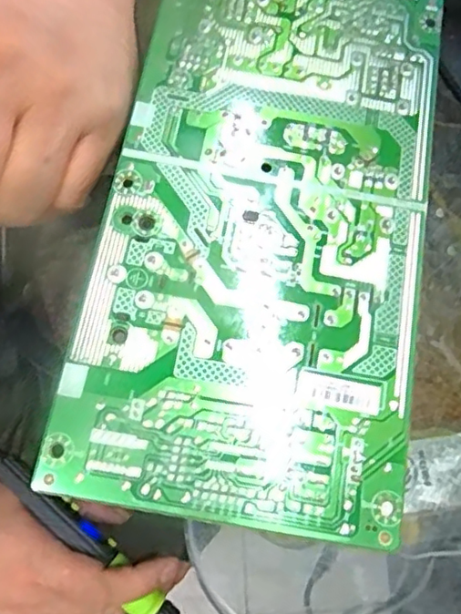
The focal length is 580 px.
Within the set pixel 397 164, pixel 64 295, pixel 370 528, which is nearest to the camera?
pixel 370 528

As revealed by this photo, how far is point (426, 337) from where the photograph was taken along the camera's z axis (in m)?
0.214

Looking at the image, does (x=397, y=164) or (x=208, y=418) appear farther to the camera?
(x=397, y=164)

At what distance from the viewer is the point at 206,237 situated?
8.02 inches

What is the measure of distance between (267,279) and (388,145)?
0.071m

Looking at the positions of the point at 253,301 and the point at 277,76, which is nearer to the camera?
the point at 253,301

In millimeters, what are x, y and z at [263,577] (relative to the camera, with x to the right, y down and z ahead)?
(52, 409, 924)

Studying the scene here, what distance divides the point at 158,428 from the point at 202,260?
5.7cm

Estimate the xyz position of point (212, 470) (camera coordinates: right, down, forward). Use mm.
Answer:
(-5, 50, 185)

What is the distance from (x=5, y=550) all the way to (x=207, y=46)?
31.1 cm

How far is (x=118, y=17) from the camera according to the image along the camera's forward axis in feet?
0.744

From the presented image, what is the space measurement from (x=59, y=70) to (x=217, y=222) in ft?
0.240

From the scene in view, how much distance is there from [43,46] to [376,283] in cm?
13.8

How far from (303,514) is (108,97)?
155mm

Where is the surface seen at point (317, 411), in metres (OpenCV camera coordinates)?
(0.028, 0.033, 0.190)

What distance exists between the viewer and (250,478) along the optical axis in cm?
18.5

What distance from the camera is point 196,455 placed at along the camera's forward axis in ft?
0.610

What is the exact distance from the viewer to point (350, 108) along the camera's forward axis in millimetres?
216

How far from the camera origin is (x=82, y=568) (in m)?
0.361

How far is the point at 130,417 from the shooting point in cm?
18.8

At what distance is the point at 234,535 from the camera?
37.42 inches

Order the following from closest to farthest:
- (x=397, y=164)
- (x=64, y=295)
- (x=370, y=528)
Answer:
(x=370, y=528), (x=397, y=164), (x=64, y=295)

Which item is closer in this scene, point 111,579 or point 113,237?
point 113,237
